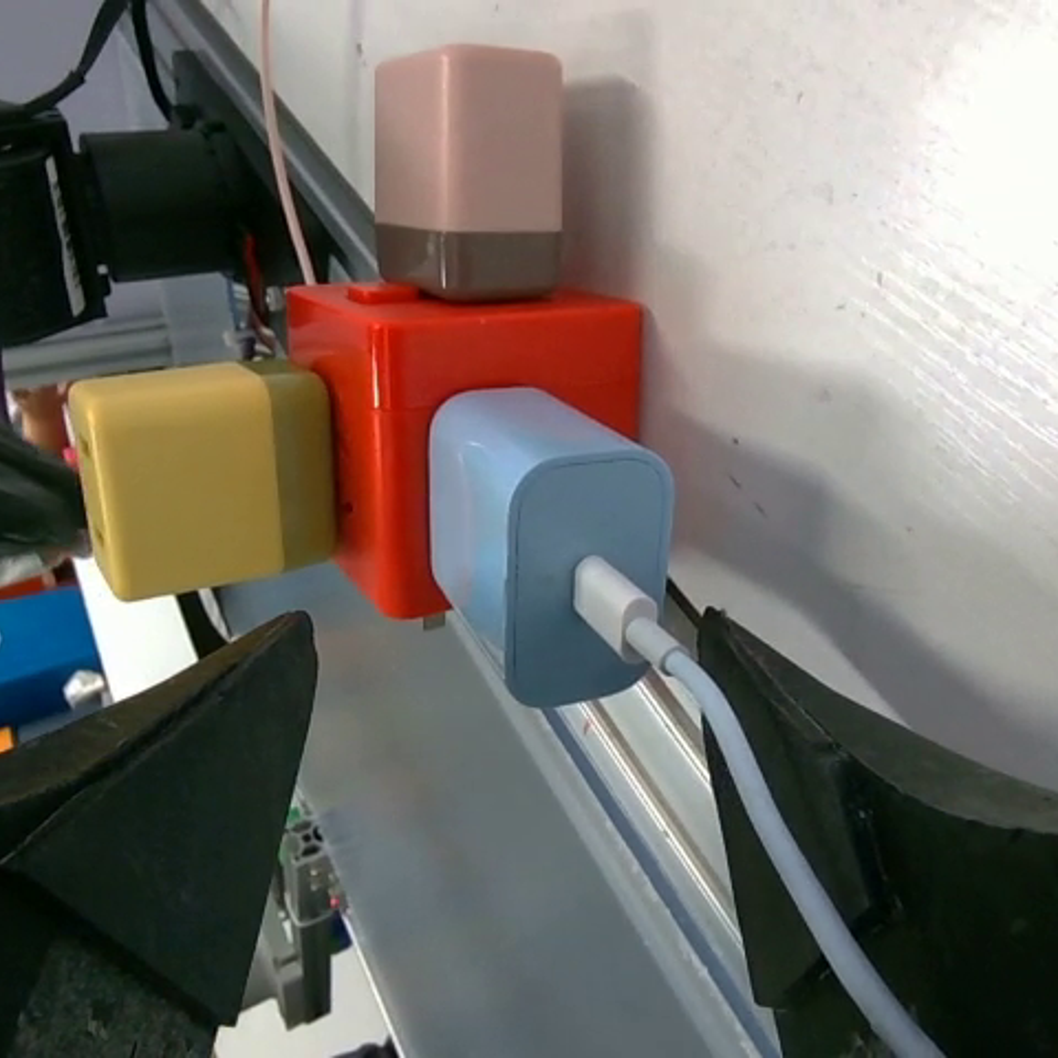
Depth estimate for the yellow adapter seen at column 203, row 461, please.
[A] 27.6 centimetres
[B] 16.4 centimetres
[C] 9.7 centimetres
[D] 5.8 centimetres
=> [B]
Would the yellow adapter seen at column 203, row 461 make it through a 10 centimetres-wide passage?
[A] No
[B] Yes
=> [B]
